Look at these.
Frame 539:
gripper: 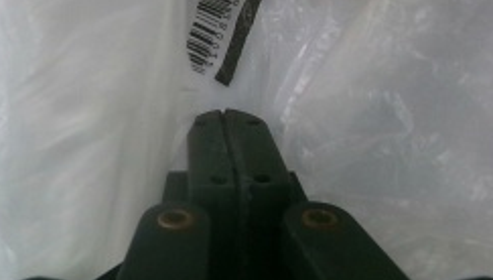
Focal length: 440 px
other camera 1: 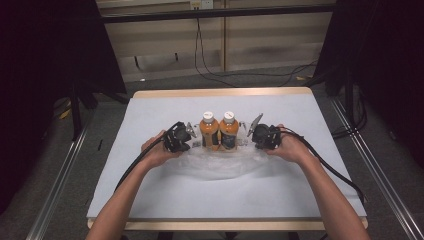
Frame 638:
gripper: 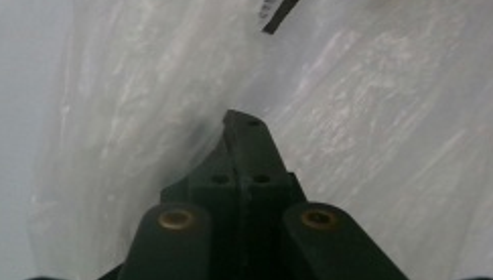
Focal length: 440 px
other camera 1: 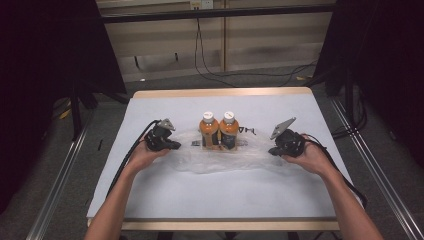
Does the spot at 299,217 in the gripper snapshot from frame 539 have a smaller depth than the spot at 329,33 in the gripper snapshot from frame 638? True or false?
True
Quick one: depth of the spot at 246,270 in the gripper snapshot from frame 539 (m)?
Roughly 0.079 metres
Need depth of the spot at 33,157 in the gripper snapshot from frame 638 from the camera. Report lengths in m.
Roughly 0.111 metres
